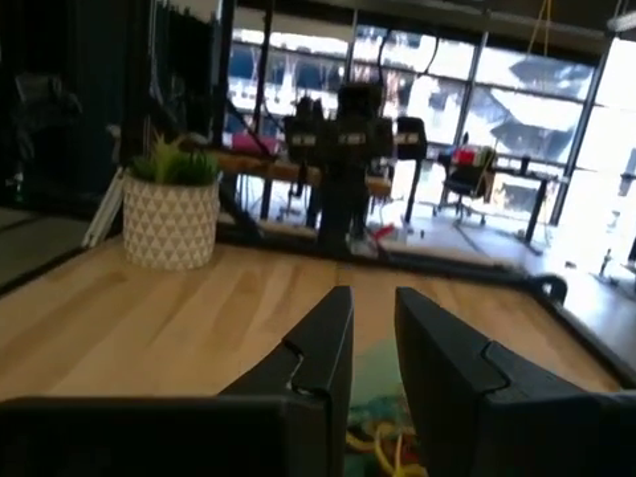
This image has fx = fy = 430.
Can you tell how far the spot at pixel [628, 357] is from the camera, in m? Around 2.333 m
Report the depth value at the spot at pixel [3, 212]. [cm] Around 75.9 cm
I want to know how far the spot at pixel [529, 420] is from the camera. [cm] Around 5.0 cm
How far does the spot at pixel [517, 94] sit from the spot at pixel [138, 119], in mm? Around 4526 mm
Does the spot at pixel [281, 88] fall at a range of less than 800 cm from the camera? Yes
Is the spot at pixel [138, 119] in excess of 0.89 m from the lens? No
